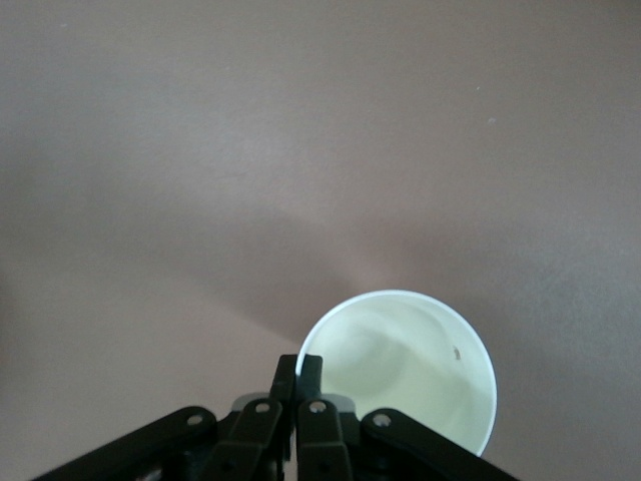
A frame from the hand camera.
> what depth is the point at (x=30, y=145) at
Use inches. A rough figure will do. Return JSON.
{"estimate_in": 11}
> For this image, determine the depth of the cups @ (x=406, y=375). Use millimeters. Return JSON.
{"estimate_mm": 206}
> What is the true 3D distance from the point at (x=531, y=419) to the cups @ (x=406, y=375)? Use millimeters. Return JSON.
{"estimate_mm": 123}
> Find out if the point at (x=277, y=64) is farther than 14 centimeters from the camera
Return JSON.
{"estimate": true}
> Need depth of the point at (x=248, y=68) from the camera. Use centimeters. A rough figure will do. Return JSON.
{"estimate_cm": 26}
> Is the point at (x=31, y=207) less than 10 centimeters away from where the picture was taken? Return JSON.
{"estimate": false}
